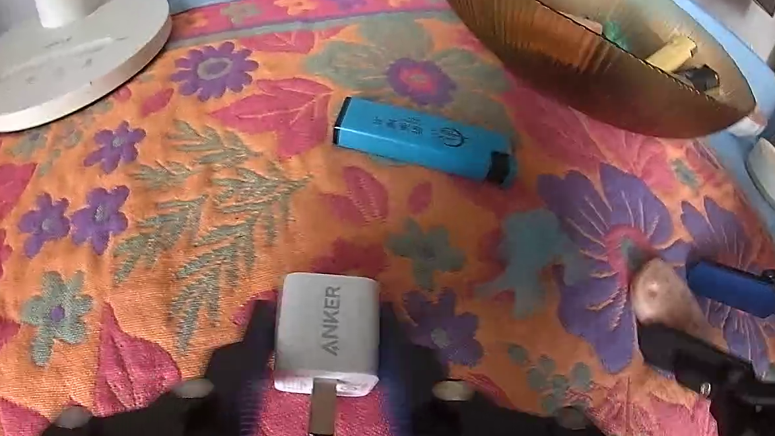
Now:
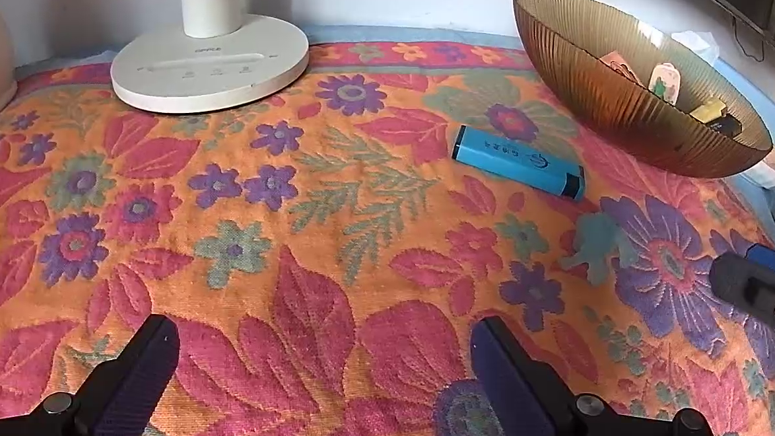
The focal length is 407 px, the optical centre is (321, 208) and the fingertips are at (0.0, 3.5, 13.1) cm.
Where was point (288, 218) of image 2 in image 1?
[112, 265]
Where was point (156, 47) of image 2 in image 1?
[10, 49]
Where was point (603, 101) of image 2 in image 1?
[541, 49]
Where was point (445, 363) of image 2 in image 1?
out of view
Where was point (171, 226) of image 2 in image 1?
[0, 285]
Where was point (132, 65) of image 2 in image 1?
out of view
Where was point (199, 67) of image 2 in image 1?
[43, 68]
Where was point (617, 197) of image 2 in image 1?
[562, 173]
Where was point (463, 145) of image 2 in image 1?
[344, 127]
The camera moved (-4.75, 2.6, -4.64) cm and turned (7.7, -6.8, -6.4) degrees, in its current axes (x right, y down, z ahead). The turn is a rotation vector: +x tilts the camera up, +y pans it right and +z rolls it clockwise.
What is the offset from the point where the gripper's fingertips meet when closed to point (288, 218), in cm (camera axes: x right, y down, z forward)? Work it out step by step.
Same point in image 1: (112, 265)
Lens distortion: too large to triangulate
Depth by eye ≈ 18.5 cm
Right of the camera = (x - centre x) × depth / focal length = (288 - 321) × 18.5 / 407 = -1.5 cm
Down from the camera = (y - centre y) × depth / focal length = (218 - 208) × 18.5 / 407 = 0.5 cm
From the fingertips = (right, down, depth) - fingertips = (-1.5, 0.5, 18.5) - (0.0, 3.5, 13.1) = (-1.5, -3.0, 5.4) cm
Between the fingers? no
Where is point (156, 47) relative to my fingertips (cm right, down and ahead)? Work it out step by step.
Same point in image 1: (10, 49)
Lens distortion: too large to triangulate
Depth by eye ≈ 29.2 cm
Right of the camera ≈ -13.3 cm
Down from the camera ≈ -13.1 cm
From the fingertips = (right, down, depth) - fingertips = (-13.3, -13.1, 29.2) - (0.0, 3.5, 13.1) = (-13.3, -16.6, 16.1) cm
Between the fingers? no
